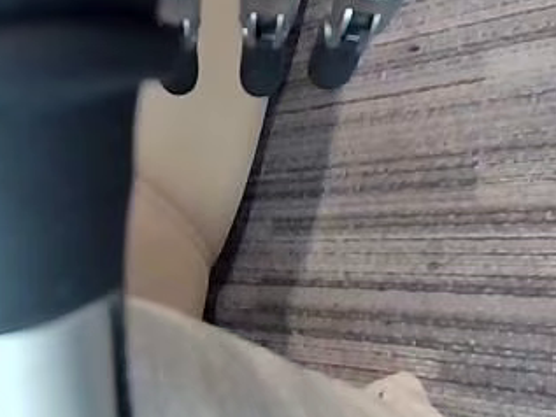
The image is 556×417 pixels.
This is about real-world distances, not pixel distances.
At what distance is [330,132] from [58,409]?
1.360 feet

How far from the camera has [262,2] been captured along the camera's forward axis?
140 mm

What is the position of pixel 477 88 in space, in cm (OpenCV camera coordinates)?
(14.2, -8.8, 41.8)

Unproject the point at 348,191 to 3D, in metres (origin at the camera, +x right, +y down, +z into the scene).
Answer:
(0.051, -0.013, 0.414)

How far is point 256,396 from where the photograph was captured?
5.17 inches

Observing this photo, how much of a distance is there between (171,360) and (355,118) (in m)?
0.37

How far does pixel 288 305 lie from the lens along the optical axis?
0.38 m

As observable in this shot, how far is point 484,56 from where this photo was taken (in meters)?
0.43

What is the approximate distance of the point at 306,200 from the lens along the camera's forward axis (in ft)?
1.40

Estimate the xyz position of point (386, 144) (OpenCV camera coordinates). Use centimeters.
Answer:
(8.0, -4.9, 42.2)

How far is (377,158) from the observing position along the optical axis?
0.42 meters

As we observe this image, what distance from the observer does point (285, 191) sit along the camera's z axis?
0.44 meters

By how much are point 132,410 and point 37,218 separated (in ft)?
0.14

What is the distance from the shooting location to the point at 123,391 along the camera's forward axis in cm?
6.6

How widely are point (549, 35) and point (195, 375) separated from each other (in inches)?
15.80

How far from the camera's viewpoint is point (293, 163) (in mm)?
451

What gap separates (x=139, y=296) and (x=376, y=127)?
0.25 metres
